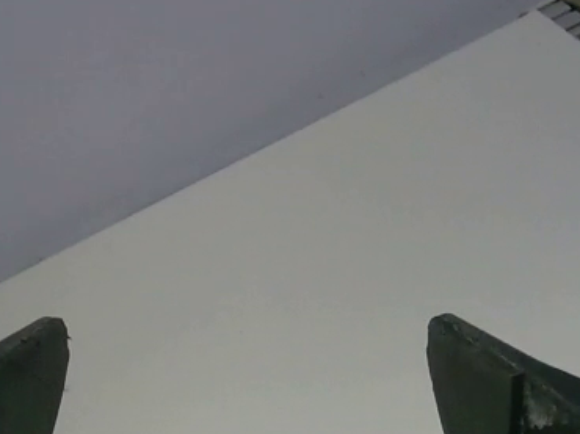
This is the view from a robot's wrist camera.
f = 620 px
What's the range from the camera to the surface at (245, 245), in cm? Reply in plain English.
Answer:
The surface at (245, 245) appears at a camera distance of 54.4 cm.
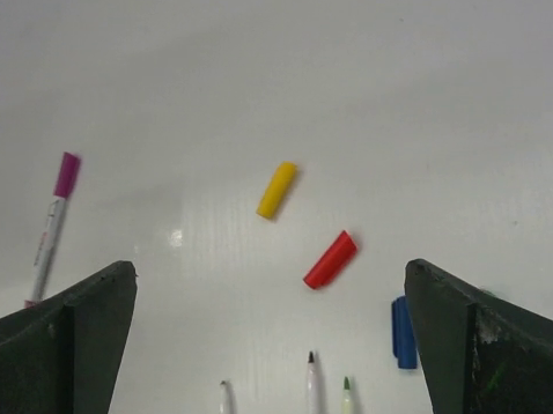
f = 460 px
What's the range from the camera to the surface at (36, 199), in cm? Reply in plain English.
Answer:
The surface at (36, 199) appears at a camera distance of 41.9 cm.
